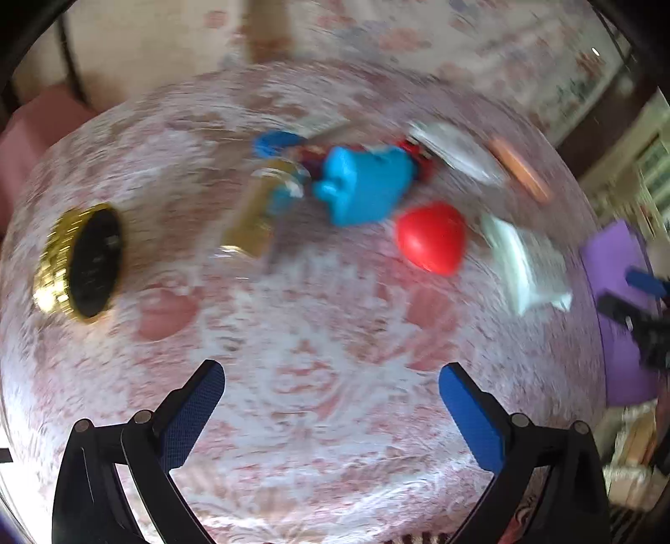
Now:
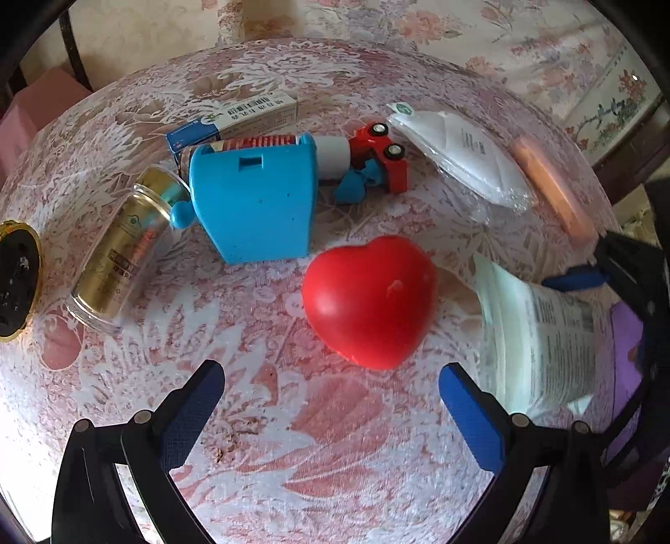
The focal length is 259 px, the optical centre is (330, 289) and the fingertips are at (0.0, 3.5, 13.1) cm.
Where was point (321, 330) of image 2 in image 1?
[412, 257]
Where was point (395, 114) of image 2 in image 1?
[414, 129]
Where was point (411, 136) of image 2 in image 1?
[427, 143]
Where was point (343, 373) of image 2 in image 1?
[424, 284]
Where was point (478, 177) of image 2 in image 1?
[472, 168]
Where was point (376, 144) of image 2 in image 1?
[412, 151]
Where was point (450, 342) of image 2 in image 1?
[475, 263]
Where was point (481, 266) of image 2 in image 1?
[485, 218]
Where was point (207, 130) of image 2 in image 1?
[298, 137]
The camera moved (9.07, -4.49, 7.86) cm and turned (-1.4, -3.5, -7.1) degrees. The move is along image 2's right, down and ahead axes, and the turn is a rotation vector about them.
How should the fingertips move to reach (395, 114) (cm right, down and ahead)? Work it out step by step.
In image 1: (414, 129)
Lens distortion: too large to triangulate
Estimated depth ~ 17.0 cm
Right of the camera ~ 5.3 cm
Down from the camera ~ -14.2 cm
From the fingertips = (right, down, depth) - fingertips = (5.3, -14.2, 17.0) - (0.0, 3.5, 13.1) = (5.3, -17.7, 3.9) cm
If I closed now, would that point be between the fingertips? no
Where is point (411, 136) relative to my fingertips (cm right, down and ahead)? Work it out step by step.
In image 1: (427, 143)
Lens distortion: too large to triangulate
Estimated depth ~ 16.8 cm
Right of the camera ~ 6.2 cm
Down from the camera ~ -11.9 cm
From the fingertips = (right, down, depth) - fingertips = (6.2, -11.9, 16.8) - (0.0, 3.5, 13.1) = (6.2, -15.4, 3.7) cm
If I closed now, would that point be between the fingertips? no
